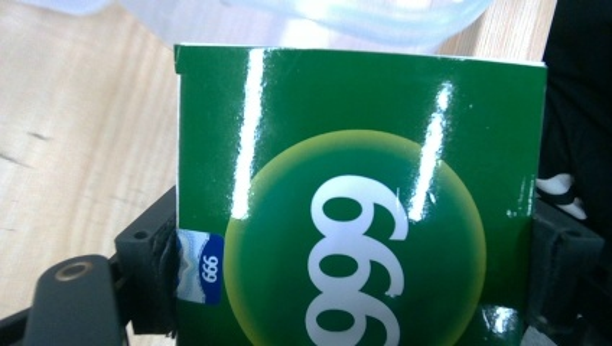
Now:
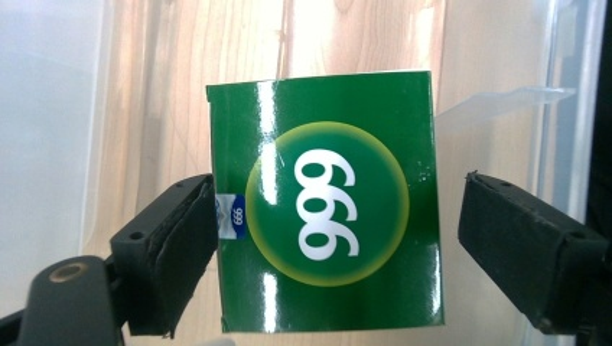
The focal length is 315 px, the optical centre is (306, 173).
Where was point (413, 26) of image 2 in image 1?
out of view
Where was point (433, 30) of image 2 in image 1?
out of view
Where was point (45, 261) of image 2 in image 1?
[56, 33]
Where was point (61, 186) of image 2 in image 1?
out of view
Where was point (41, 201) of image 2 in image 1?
out of view
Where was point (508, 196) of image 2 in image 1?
on the gripper
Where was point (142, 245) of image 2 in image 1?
on the gripper
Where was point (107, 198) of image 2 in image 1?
out of view
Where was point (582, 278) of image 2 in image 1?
on the gripper
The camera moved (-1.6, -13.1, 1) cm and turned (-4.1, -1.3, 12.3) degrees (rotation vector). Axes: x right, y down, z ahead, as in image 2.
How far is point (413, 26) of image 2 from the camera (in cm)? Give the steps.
Same point in image 1: out of view, so can't triangulate
Depth ~ 17.9 cm
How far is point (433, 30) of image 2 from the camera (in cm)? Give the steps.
Same point in image 1: out of view, so can't triangulate
Depth ~ 17.8 cm
